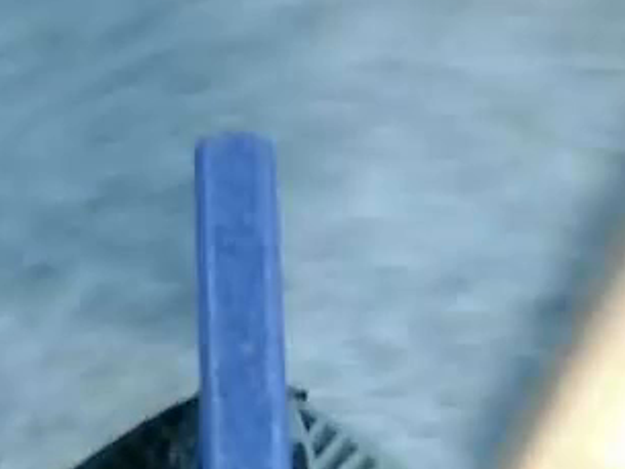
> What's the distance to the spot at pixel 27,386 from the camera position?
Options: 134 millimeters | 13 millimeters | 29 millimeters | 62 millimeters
134 millimeters
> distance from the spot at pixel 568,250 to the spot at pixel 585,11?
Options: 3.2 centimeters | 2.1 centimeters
3.2 centimeters
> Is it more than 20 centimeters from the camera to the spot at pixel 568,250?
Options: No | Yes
No
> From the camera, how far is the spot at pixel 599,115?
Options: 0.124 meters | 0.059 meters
0.124 meters
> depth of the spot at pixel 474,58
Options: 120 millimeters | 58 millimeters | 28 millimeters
120 millimeters
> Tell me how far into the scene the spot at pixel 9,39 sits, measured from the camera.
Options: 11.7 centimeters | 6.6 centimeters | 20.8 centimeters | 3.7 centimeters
11.7 centimeters
